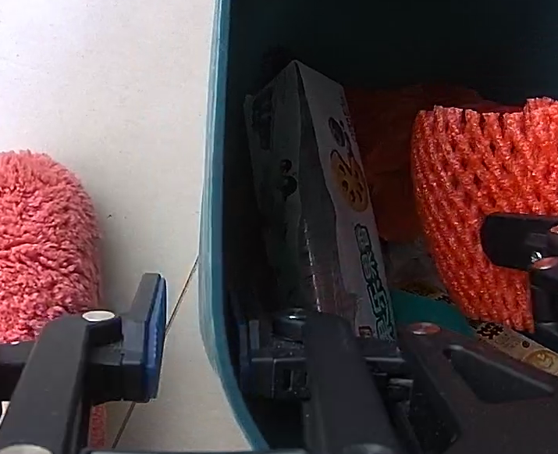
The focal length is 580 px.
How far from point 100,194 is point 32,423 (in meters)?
0.36

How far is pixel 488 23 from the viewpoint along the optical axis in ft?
0.98

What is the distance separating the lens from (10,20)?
419 mm

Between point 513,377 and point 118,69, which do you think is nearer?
point 513,377

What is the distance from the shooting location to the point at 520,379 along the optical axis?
8.5 cm

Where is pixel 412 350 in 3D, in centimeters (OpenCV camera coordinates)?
(2.3, 2.1, 9.6)

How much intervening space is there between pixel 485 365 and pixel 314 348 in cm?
2.9

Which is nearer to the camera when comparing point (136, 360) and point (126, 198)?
point (136, 360)

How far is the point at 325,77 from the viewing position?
0.36 metres

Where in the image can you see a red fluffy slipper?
(6, 244)

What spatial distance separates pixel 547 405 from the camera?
0.07 m

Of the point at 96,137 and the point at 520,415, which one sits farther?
the point at 96,137

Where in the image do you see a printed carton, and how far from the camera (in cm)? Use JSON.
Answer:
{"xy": [319, 191], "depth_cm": 33.6}

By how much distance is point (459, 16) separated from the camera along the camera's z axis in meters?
0.30

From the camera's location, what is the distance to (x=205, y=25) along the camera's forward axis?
448mm

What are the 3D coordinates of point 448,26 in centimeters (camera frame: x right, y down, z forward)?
(9.9, -10.9, 31.0)

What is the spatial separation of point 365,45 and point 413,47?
0.096 ft

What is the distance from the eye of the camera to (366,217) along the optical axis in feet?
1.17

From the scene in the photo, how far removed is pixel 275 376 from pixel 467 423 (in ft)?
0.14
